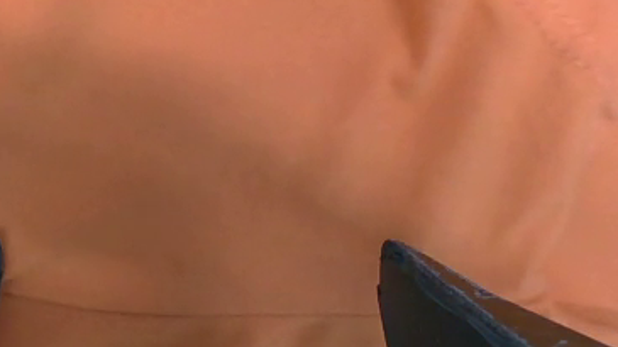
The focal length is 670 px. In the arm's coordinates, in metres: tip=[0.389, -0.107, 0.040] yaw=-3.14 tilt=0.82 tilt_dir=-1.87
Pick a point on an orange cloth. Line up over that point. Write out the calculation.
Orange cloth: pixel (217, 27)
Spot straight below the gripper: (162, 234)
Offset right in the image ≈ 0.014 m
Offset up in the image ≈ 0.053 m
Image right, in the arm's axes = (cos(yaw), sin(yaw)) = (cos(-3.14), sin(-3.14)) = (-1.000, -0.002)
Image up, in the arm's axes = (-sin(yaw), cos(yaw)) = (0.002, -1.000)
Move = offset right × image right + offset up × image up = 0.014 × (-1.000, -0.002) + 0.053 × (0.002, -1.000) = (-0.014, -0.053) m
Target = tip + move = (0.389, -0.107) + (-0.014, -0.053) = (0.375, -0.160) m
Length of the move = √((-0.014)² + (-0.053)²) = 0.055 m
Lined up to begin with (within 0.02 m)? 0.055 ≥ 0.02, so no
